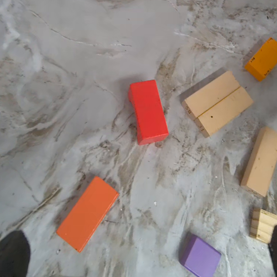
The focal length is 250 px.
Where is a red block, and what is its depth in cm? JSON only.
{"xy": [148, 112], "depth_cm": 26.8}
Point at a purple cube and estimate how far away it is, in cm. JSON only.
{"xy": [200, 258], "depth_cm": 24.6}
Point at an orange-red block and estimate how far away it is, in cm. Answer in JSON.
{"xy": [87, 212], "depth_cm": 24.2}
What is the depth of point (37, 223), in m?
0.245
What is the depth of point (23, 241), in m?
0.092
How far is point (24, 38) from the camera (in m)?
0.302
